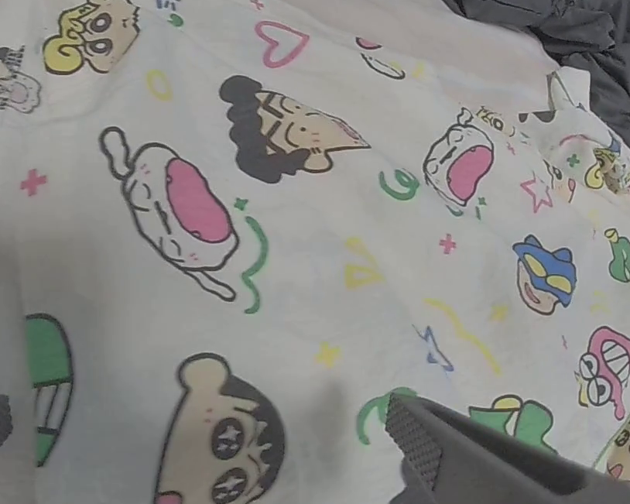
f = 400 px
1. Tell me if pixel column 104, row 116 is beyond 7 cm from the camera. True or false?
True
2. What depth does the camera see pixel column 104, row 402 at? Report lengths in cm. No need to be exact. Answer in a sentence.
Pixel column 104, row 402 has a depth from the camera of 9 cm.
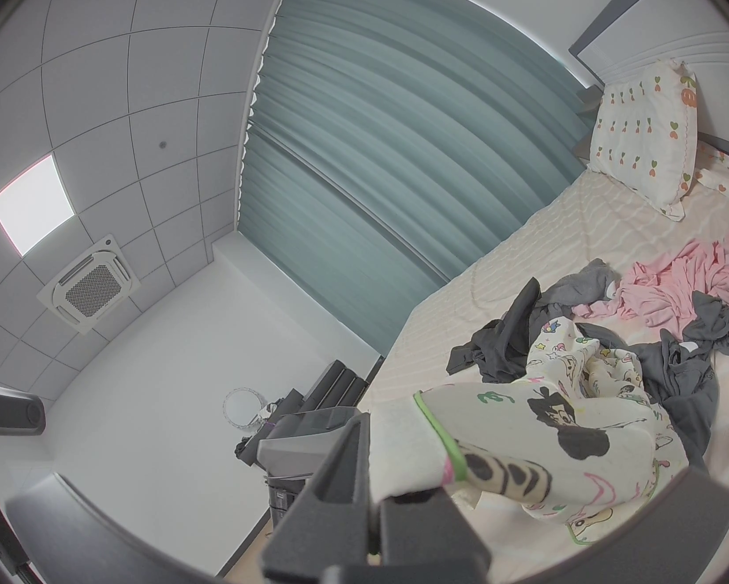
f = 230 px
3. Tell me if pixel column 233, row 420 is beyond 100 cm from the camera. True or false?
True
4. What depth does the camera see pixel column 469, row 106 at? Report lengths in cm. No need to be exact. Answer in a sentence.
Pixel column 469, row 106 has a depth from the camera of 108 cm.
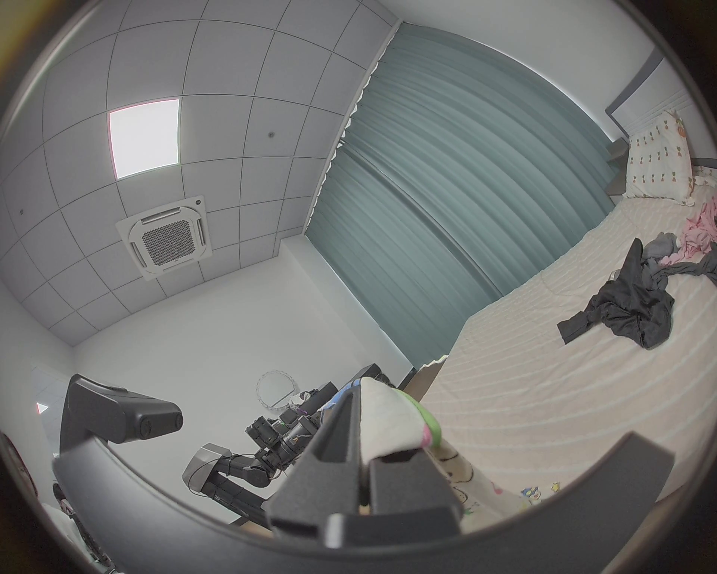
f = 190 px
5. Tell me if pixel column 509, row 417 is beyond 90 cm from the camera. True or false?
False
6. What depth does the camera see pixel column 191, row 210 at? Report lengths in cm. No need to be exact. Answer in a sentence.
Pixel column 191, row 210 has a depth from the camera of 152 cm.
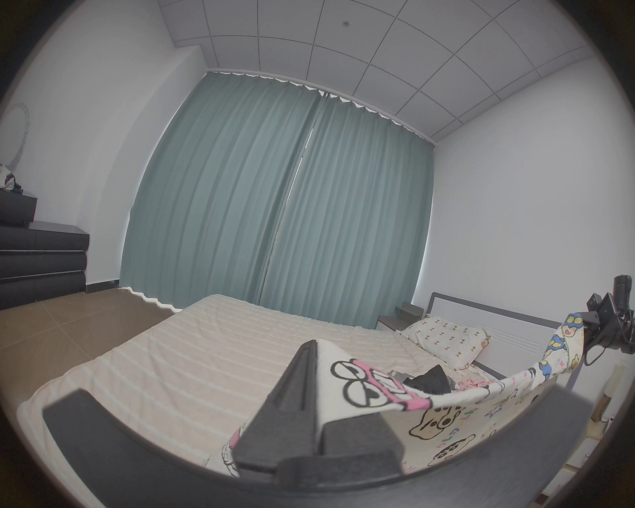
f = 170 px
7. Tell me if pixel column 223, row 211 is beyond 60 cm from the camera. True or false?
True
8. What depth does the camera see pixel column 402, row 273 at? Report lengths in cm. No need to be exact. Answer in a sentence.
Pixel column 402, row 273 has a depth from the camera of 184 cm.
